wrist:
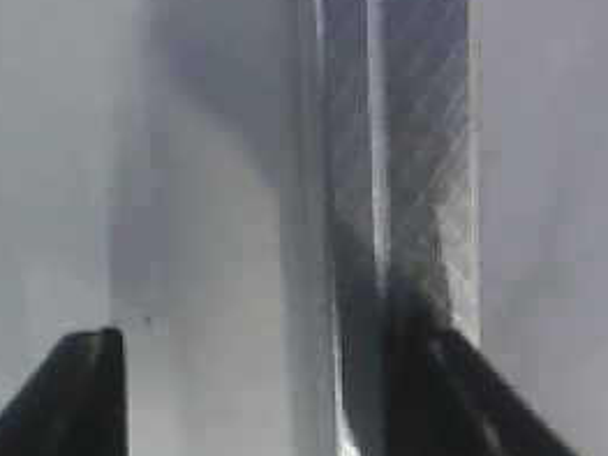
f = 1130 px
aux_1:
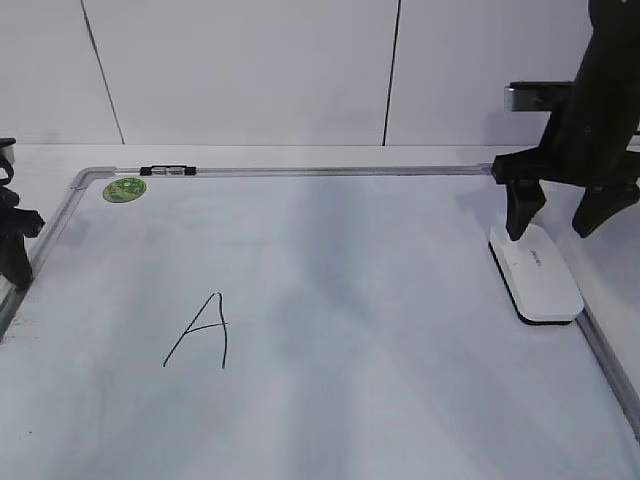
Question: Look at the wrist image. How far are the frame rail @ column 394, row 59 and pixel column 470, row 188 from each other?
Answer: 0.017m

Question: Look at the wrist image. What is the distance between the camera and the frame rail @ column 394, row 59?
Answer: 0.117m

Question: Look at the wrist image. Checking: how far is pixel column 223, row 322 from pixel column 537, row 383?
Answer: 0.036m

